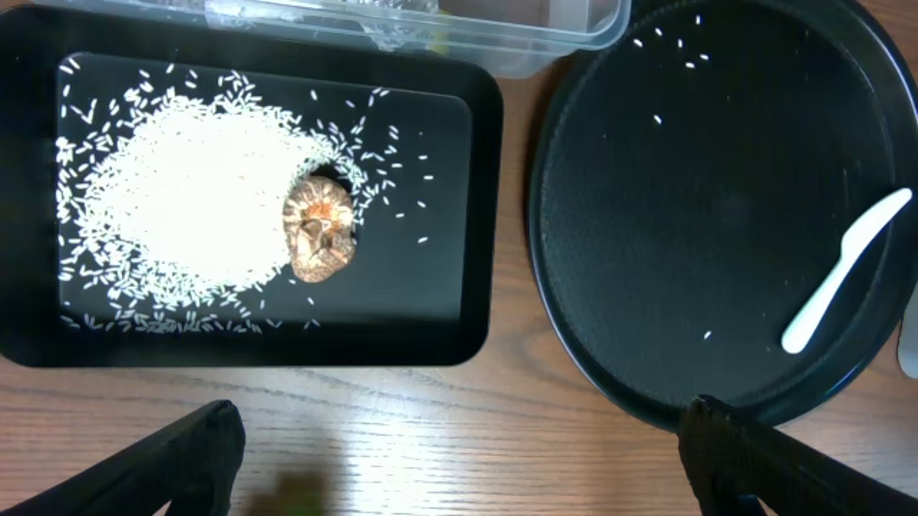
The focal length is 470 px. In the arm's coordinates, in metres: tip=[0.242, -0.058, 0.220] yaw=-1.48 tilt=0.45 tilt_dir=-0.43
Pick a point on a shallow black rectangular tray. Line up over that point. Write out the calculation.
Shallow black rectangular tray: pixel (403, 306)
Going straight down, the gripper lands at: (384, 284)
Gap right in the picture ≈ 0.014 m
Gap up in the picture ≈ -0.015 m
Picture right, in the arm's axes = (cos(yaw), sin(yaw)) = (cos(-1.48), sin(-1.48)) = (0.091, -0.996)
Picture up, in the arm's axes = (-sin(yaw), cos(yaw)) = (0.996, 0.091)
Move = gap right * picture right + gap up * picture up = 0.014 * (0.091, -0.996) + (-0.015) * (0.996, 0.091) = (-0.014, -0.015) m
Goal = tip + move = (0.242, -0.058) + (-0.014, -0.015) = (0.228, -0.073) m
Distance to move = sqrt((-0.014)^2 + (-0.015)^2) = 0.021 m
Already lined up (within 0.02 m)? 0.021 >= 0.02, so no
